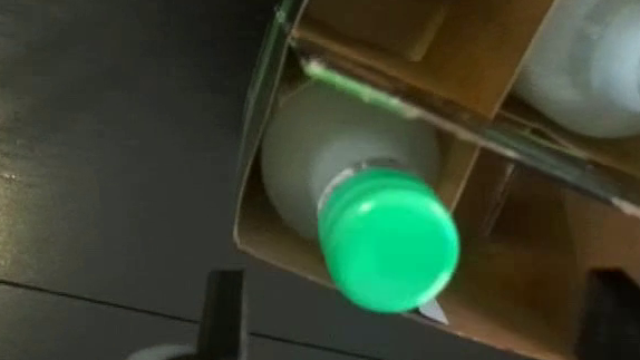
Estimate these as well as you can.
The spot at [35, 51] is farther from the camera than the spot at [633, 106] by 9.9 centimeters.
Measured from the camera, the spot at [206, 9] is 30.0 centimeters away.
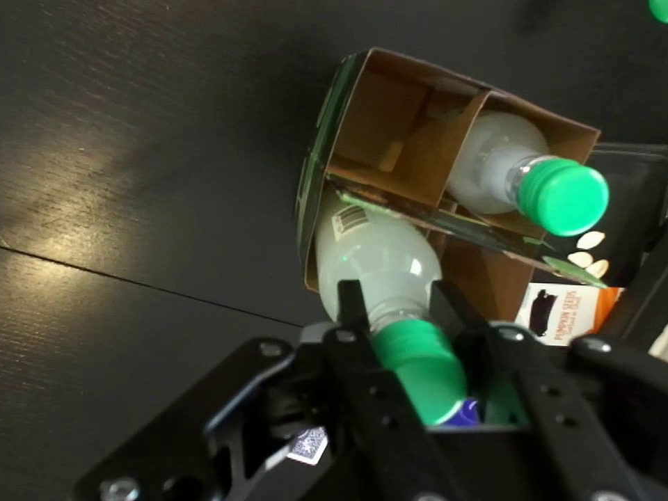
The spot at [184, 358] is farther from the camera than the green-capped bottle located at [378, 253] by 19.7 centimeters.
Measured from the camera, the spot at [659, 370] is 11.4 centimeters away.
